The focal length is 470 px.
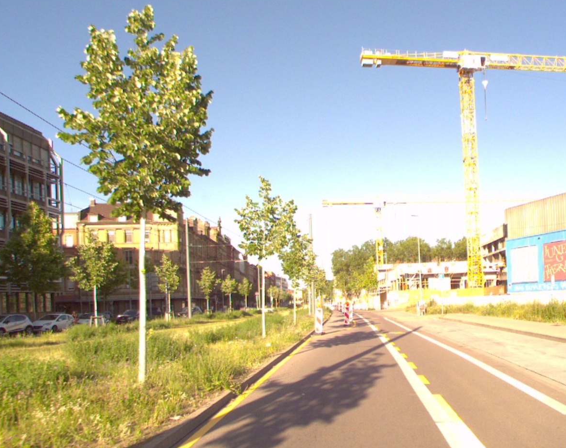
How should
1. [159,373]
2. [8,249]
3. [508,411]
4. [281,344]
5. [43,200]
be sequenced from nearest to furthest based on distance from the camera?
[508,411], [159,373], [281,344], [8,249], [43,200]

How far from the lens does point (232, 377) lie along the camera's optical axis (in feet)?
27.4

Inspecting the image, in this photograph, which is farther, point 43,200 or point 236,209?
point 43,200

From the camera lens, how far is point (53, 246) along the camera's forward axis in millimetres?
44516

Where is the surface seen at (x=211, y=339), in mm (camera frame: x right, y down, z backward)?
(-2329, 3904, -16176)

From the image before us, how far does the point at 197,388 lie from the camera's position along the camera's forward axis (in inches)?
306

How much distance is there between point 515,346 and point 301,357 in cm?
653

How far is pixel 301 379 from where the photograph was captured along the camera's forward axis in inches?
346

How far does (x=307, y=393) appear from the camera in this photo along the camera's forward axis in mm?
7473

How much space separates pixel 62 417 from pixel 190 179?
4.14 meters

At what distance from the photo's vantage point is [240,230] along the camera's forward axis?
18488 millimetres

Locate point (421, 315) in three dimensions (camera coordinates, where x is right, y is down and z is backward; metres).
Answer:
(12.24, 7.76, -38.74)

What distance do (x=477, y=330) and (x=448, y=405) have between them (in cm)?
1552

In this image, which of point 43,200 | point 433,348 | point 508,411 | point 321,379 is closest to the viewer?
point 508,411

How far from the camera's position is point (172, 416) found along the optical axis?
5948 millimetres

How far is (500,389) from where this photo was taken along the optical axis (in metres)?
7.10

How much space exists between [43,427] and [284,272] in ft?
75.0

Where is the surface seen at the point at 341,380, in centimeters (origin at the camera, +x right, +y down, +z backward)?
(113, 295, -857)

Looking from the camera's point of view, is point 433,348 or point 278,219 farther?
point 278,219

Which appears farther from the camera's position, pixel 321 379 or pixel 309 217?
pixel 309 217

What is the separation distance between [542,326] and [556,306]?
3065 mm

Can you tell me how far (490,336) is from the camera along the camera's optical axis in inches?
658

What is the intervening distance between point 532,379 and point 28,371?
879cm
